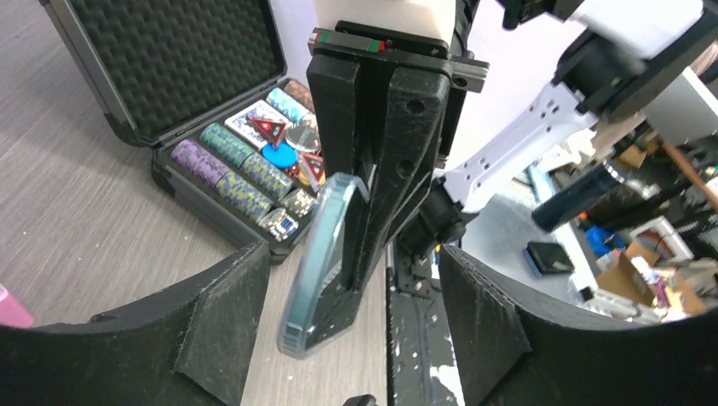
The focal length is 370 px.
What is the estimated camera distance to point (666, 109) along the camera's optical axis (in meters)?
0.92

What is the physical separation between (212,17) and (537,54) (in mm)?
574

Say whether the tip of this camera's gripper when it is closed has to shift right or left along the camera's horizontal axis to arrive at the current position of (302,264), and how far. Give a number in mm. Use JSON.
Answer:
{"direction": "left", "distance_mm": 18}

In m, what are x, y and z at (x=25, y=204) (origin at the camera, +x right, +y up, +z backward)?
(-0.361, 0.000, -0.392)

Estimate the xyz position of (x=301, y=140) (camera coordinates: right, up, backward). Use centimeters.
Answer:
(-9.1, 9.9, -57.6)

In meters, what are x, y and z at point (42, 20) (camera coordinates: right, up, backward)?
(-0.479, 0.278, -0.550)

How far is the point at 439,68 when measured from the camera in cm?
14.4

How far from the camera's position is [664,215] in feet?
9.81

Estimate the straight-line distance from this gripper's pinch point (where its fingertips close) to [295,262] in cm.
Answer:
38.0

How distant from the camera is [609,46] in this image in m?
0.38

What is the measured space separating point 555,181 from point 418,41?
1.11 meters

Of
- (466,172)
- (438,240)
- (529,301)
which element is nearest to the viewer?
(529,301)

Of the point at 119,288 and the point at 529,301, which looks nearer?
the point at 529,301

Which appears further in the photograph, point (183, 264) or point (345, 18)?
point (183, 264)

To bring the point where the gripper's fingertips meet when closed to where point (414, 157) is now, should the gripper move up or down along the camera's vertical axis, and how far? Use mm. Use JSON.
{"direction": "up", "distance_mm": 39}

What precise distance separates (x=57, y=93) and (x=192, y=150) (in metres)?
0.22

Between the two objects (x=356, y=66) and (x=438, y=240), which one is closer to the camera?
(x=356, y=66)

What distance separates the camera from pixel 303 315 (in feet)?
0.44

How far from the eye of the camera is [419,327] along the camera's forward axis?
1.796ft

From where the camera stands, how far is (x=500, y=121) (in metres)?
0.81

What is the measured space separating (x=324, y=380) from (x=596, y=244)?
3125 millimetres

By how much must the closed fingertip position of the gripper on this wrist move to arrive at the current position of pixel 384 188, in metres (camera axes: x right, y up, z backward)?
(0.016, 0.026, -0.030)

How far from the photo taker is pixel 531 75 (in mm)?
723

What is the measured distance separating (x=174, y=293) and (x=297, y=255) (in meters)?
0.44

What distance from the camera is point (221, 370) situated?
0.10 m

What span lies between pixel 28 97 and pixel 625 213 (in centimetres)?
364.3

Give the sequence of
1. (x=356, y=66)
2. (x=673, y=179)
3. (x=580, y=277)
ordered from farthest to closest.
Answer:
(x=673, y=179) → (x=580, y=277) → (x=356, y=66)
